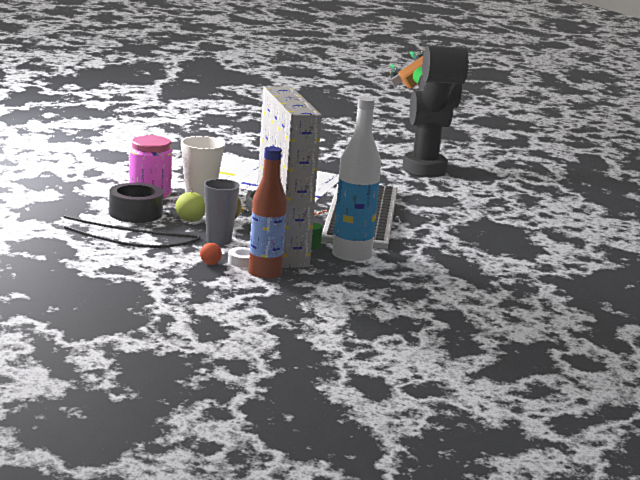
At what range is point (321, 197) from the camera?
2616mm

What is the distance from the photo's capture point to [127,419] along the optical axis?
1.665 m

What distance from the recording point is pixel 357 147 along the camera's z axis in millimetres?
2220

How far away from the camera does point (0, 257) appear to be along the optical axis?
2167mm

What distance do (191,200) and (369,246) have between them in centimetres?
36.7

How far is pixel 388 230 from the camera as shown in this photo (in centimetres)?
241.3

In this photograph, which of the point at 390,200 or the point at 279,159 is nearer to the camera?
the point at 279,159

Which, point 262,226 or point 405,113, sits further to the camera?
point 405,113

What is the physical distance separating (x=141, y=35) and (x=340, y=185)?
1.983 m

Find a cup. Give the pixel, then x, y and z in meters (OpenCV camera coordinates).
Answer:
(220, 209), at (-0.185, -0.057, 2.273)

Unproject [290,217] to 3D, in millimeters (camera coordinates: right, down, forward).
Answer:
(-53, -40, 2189)

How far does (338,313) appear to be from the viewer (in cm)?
205.2

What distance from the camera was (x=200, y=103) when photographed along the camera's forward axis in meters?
3.277

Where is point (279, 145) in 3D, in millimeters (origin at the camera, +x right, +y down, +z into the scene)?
(-73, -170, 2199)

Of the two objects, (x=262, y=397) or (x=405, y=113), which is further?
(x=405, y=113)

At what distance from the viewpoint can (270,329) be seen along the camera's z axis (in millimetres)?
1972

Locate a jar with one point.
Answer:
[151,161]

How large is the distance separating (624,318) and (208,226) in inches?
30.51

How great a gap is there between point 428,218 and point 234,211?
45.9 centimetres
